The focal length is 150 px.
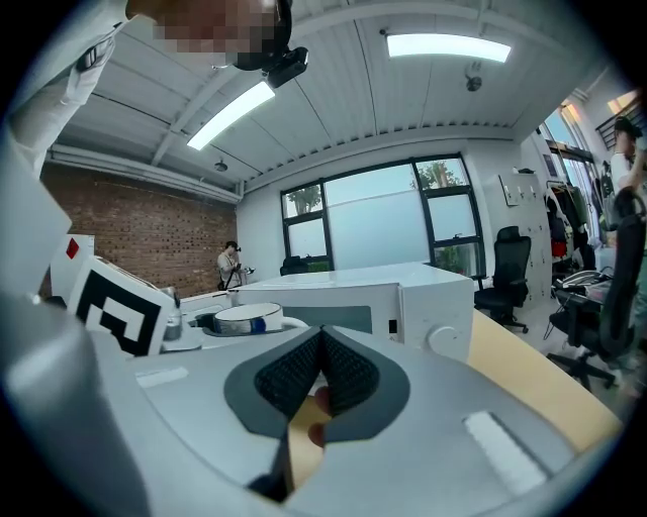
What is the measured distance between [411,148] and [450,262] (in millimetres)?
1898

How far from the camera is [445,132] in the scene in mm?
1595

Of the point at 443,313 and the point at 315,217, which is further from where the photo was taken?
the point at 315,217

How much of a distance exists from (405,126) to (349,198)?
1495 millimetres

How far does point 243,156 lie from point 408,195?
2.801 metres

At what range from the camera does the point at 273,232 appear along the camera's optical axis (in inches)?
114.95

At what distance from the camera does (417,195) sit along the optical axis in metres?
2.120

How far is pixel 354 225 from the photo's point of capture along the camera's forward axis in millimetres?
2523

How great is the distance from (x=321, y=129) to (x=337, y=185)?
98.5 centimetres

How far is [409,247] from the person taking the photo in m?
2.194

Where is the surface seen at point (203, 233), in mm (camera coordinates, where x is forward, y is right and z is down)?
(2477, -2301, -412)

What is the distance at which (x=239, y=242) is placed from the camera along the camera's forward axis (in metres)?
3.218

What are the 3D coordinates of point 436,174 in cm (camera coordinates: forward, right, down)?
(198.2, 182.8, -132.1)

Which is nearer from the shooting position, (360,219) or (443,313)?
(443,313)

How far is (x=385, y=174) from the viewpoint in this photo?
229.5cm

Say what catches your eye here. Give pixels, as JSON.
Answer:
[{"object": "cup", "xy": [243, 317]}]

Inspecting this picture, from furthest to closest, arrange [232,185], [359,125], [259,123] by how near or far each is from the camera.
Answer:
[232,185] > [359,125] > [259,123]

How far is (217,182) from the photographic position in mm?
2676
